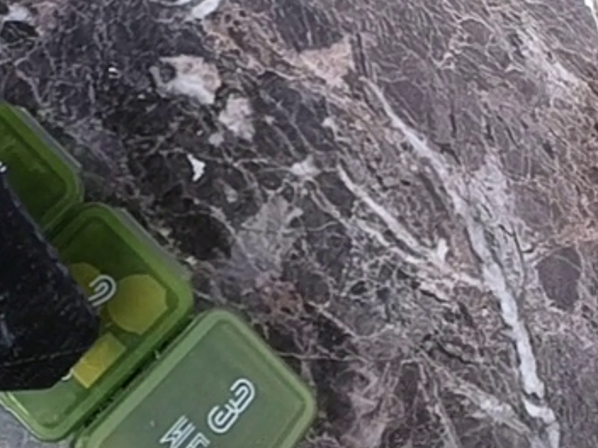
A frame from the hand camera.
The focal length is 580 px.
Prompt: Depth estimate for the spot at pixel (204,34), please. Answer in centimeters.
Response: Estimated at 13.8 centimetres.

Prompt: depth of the spot at pixel (549,318)
Answer in centimeters.
Response: Around 14.8 centimetres.

Prompt: Please give distance of the spot at pixel (391,380) from the spot at pixel (549,318). Answer in centimeters.
Response: It comes to 4.9 centimetres.

Prompt: Determine the distance from the spot at pixel (253,396) to the spot at pixel (136,53). Answer in centimeters.
Response: The distance is about 8.6 centimetres.

Prompt: What's the range from the camera to the spot at pixel (136,53)? Answer in centimeters.
Response: Maybe 13.3 centimetres.

Prompt: what depth is the spot at pixel (569,260) at
Answer in centimeters.
Response: 15.2 centimetres or so.

